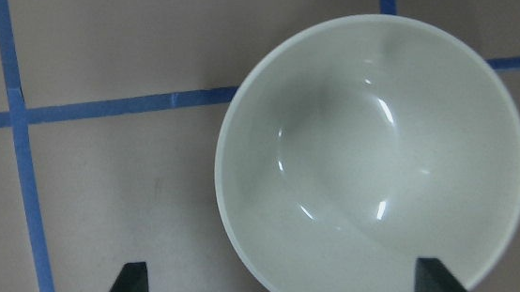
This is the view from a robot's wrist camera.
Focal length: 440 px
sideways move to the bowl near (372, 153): 0.060 m to the right
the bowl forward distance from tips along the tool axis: 0.093 m
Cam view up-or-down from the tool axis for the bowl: up
